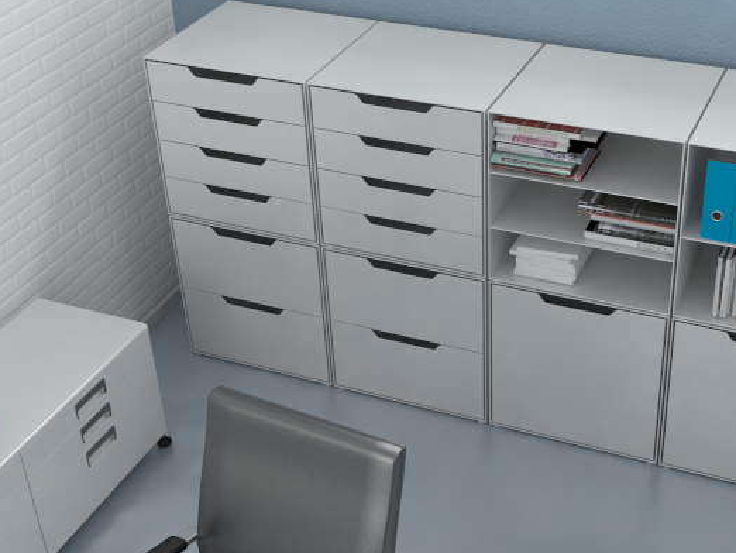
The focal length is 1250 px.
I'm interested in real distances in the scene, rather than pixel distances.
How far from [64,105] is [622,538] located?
7.26ft

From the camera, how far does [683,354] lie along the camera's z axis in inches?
144

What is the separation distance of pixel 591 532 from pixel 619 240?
88 cm

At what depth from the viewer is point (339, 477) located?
2.70 meters

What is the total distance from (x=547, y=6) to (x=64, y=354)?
182 centimetres

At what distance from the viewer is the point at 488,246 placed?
3.76m

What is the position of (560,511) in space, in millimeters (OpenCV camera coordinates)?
(587, 716, 3783)

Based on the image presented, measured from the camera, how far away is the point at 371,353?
4.21m

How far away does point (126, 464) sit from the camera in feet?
13.0

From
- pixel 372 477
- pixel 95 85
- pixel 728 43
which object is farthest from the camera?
pixel 95 85

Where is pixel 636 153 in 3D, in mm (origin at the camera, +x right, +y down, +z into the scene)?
(800, -368, 3675)

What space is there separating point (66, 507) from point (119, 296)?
1049 mm

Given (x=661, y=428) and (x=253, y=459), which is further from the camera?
(x=661, y=428)

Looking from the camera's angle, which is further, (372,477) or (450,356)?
(450,356)

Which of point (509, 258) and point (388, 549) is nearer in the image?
point (388, 549)

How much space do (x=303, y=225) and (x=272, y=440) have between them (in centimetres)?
137

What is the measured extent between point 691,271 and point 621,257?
233 millimetres

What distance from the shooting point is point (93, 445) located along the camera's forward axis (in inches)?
148

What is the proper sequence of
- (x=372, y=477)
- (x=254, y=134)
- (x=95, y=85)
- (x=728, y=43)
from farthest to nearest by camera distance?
(x=95, y=85) > (x=254, y=134) > (x=728, y=43) > (x=372, y=477)

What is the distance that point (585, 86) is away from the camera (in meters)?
3.63

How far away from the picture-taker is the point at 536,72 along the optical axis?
12.2 feet

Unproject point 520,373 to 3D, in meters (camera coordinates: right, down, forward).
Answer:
(0.49, 0.31, 3.97)

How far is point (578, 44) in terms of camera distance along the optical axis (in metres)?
3.90
